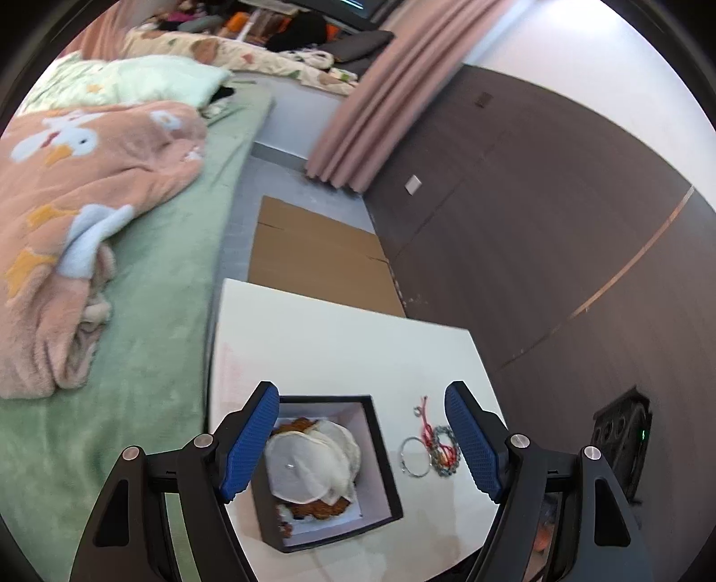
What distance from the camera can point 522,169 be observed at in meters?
0.790

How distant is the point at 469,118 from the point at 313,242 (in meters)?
0.983

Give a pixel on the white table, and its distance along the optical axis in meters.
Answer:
(340, 349), 0.328 meters

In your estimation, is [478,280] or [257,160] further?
[257,160]

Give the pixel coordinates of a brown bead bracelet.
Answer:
(322, 508)

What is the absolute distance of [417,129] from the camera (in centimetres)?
137.2

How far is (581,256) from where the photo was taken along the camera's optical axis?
0.599 metres

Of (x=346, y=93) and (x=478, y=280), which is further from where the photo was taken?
(x=346, y=93)

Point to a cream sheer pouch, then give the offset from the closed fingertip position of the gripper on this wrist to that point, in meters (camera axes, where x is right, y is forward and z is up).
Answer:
(309, 461), offset (-0.038, 0.054, -0.079)

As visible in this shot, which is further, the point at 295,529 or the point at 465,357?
the point at 465,357

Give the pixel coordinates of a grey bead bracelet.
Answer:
[445,459]

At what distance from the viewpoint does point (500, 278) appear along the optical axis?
0.838 metres

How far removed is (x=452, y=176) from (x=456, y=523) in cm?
125.0

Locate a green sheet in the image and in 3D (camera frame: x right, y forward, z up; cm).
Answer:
(148, 314), at (-21.2, 21.6, -0.3)

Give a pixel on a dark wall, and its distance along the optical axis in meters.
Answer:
(560, 224), 0.665 meters

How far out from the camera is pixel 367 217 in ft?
5.333

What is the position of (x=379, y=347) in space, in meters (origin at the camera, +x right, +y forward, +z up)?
(0.026, 0.367, -0.048)

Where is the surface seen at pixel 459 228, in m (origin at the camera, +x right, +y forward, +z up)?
(0.400, 1.028, 0.332)

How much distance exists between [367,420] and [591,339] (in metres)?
0.691

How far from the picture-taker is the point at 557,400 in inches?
23.51

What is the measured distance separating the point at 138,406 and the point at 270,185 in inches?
55.23

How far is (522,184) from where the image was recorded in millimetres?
788

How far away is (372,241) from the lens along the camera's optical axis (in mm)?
1475
